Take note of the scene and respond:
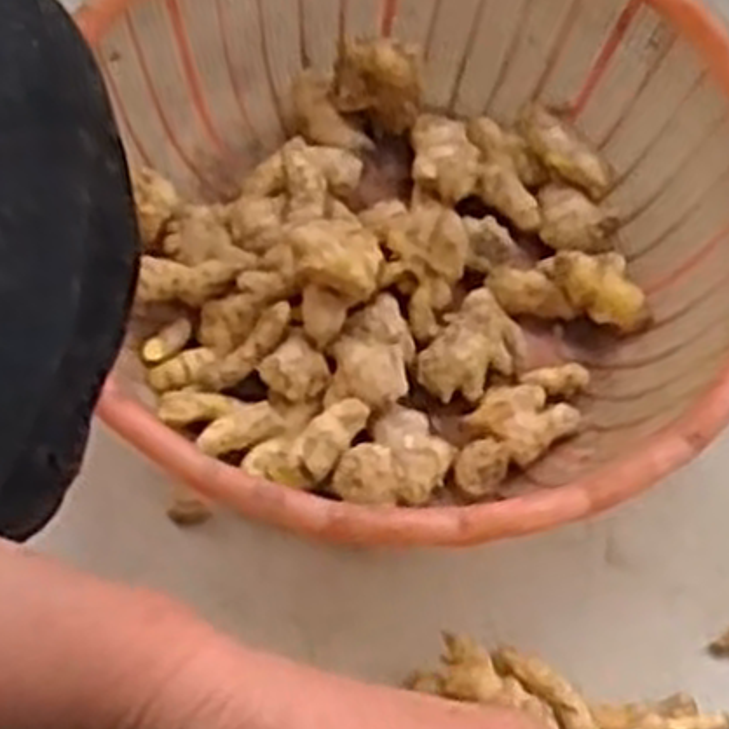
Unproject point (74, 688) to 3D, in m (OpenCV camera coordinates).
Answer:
(-0.062, 0.069, 0.283)

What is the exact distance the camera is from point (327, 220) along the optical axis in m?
0.70

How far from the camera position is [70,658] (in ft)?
0.93

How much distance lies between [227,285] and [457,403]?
0.13m

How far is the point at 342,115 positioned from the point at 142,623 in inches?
20.57

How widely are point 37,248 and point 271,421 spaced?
1.077 ft

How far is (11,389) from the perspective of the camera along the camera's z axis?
1.199 ft

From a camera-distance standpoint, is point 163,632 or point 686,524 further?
point 686,524

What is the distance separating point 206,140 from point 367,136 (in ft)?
0.29

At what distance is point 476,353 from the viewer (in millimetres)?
717

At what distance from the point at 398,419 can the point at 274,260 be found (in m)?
0.10

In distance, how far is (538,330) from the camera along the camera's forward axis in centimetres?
75.5

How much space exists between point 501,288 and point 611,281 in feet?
0.18

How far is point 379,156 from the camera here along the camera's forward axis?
2.576ft

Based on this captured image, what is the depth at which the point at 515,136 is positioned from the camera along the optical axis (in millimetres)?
778

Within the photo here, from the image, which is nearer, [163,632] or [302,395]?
[163,632]

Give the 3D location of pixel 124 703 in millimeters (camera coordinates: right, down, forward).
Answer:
(-51, 72, 283)

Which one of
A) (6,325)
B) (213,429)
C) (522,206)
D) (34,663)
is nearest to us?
(34,663)

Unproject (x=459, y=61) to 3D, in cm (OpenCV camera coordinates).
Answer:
(5.2, -16.8, 79.0)

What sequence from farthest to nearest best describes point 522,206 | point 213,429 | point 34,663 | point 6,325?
point 522,206 → point 213,429 → point 6,325 → point 34,663

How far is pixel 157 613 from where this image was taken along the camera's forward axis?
0.29 metres

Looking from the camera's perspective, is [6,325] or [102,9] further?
[102,9]

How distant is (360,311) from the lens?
2.362 feet
